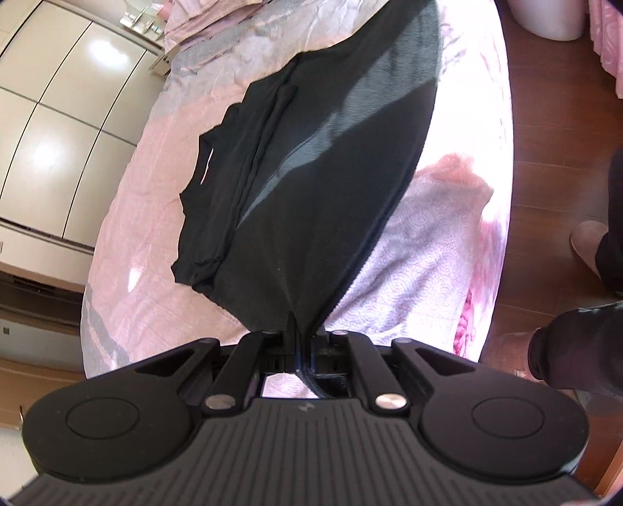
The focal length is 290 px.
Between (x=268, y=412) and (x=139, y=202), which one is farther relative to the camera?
(x=139, y=202)

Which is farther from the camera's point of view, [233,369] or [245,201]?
[245,201]

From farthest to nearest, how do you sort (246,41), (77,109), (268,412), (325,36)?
(77,109), (246,41), (325,36), (268,412)

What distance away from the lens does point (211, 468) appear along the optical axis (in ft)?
0.13

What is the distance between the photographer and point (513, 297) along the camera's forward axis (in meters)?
0.65

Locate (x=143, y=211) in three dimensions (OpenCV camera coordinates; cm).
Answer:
(-51.2, -12.0, 79.5)

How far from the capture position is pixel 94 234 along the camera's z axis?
185.8 centimetres

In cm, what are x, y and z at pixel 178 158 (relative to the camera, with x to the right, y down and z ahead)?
(-36.1, -25.7, 72.9)

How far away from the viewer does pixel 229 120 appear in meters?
0.58

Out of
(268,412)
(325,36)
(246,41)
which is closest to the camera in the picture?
(268,412)

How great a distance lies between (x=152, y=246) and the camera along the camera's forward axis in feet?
2.23

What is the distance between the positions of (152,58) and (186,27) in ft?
4.13

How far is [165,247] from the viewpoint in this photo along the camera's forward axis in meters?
0.63

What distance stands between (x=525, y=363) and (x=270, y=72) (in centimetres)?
85.2

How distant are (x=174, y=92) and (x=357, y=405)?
1.32 meters

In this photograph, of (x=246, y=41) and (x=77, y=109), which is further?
(x=77, y=109)

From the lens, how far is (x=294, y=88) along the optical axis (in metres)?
0.45

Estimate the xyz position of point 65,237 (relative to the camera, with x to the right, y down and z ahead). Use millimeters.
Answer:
(-1879, -96, 1676)

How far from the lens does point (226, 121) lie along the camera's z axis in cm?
58.7

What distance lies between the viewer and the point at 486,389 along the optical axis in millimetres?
58

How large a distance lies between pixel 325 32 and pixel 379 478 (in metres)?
0.62

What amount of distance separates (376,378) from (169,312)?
59.0 centimetres

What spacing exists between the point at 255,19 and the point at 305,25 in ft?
1.25
